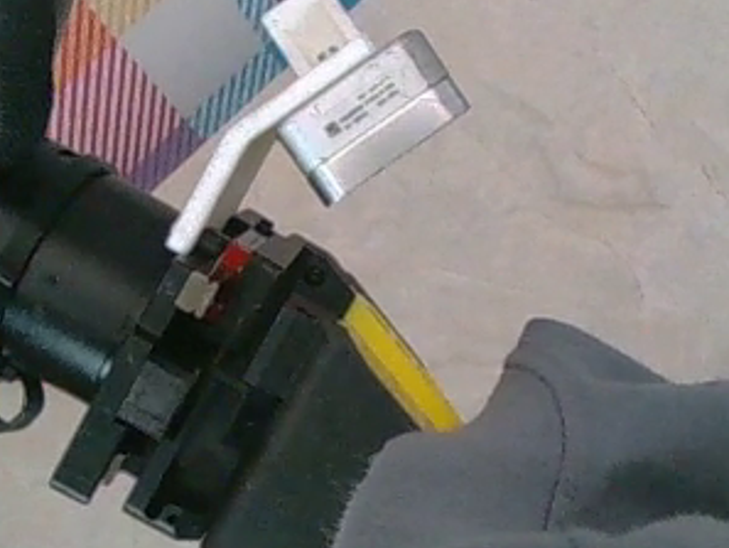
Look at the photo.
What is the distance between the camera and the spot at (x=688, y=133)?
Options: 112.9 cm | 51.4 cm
51.4 cm

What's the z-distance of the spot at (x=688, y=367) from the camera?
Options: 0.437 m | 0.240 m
0.437 m

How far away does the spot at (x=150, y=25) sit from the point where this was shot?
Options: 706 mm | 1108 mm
706 mm

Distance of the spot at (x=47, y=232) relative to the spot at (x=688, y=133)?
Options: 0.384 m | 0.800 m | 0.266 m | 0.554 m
0.384 m

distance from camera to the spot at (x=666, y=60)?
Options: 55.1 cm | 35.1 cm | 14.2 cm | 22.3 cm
55.1 cm

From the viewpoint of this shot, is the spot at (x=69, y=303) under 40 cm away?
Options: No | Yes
Yes

